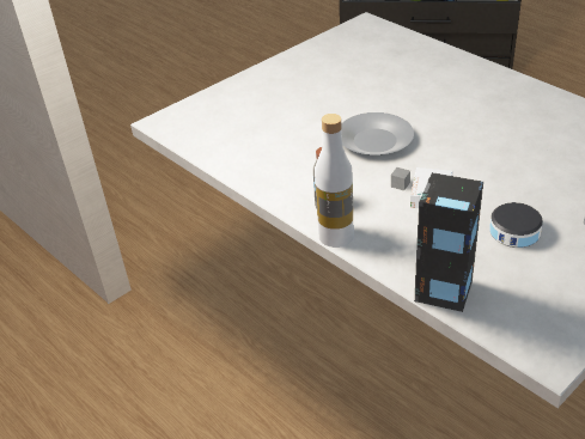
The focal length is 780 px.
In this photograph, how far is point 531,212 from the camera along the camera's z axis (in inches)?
50.41

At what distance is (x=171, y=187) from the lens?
2.703 m

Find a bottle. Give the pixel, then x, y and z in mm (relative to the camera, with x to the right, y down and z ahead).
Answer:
(334, 187), at (66, -50, 1220)

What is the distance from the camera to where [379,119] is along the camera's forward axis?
157.0cm

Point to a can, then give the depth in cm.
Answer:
(516,225), 125.7 cm

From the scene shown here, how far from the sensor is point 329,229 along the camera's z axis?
4.186 ft

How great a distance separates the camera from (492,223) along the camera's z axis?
4.189ft

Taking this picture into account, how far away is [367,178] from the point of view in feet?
4.729

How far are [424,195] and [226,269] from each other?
4.441 ft

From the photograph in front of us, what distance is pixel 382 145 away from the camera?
1516mm

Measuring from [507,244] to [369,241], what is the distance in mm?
230

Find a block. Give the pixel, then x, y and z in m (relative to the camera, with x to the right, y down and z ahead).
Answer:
[400,178], at (0.194, -0.073, 1.394)

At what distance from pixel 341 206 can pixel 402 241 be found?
13.2 centimetres

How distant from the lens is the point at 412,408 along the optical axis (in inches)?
75.37

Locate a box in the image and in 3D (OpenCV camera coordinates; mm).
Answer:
(446, 241), at (218, 30, 1089)

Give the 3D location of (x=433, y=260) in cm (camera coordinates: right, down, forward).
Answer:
(20.5, 5.9, 112.1)

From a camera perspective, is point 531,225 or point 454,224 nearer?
point 454,224

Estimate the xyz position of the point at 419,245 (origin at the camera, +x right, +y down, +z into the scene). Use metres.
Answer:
(0.183, 0.038, 1.114)

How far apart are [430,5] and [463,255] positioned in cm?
190.4
